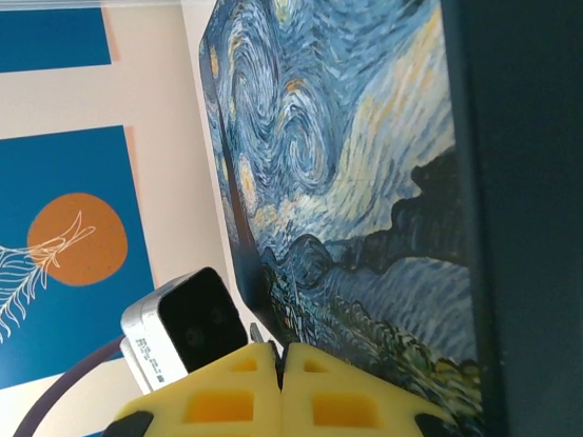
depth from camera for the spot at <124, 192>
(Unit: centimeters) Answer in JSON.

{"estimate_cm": 73.3}

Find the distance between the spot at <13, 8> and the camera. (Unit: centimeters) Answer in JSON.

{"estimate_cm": 66.2}

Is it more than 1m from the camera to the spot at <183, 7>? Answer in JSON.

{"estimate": false}

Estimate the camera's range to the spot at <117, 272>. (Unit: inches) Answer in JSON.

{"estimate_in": 28.9}

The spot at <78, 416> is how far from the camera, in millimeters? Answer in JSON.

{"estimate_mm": 715}

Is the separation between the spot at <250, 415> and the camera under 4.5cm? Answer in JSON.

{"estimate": false}

